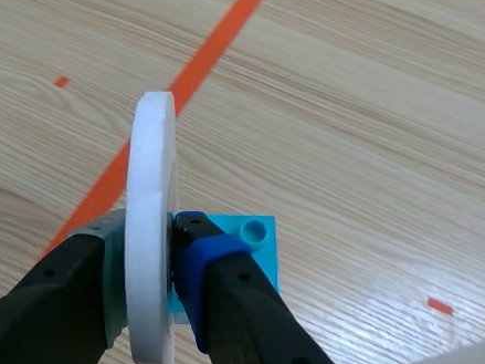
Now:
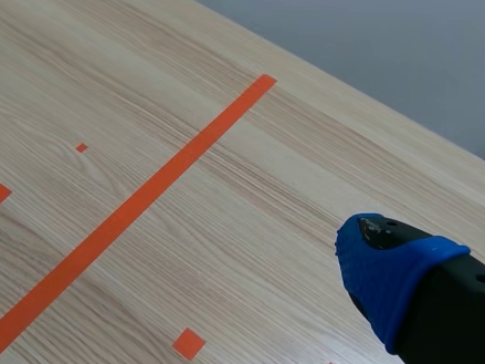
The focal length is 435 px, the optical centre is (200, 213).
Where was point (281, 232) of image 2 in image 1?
[332, 145]
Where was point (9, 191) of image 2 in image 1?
out of view
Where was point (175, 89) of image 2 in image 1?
out of view
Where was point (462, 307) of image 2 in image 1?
on the gripper
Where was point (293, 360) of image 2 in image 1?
[381, 302]
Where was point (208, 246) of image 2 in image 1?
[244, 176]
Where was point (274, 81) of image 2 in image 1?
out of view
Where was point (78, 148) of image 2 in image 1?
[58, 83]
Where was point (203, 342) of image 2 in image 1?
hidden
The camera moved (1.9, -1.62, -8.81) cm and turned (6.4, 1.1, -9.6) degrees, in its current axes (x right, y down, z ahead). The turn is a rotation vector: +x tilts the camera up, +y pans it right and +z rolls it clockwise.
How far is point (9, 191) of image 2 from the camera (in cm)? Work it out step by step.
Same point in image 1: out of view, so can't triangulate
Depth by eye ≈ 39.0 cm
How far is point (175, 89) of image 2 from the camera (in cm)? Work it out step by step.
Same point in image 1: out of view, so can't triangulate
Depth by eye ≈ 49.7 cm
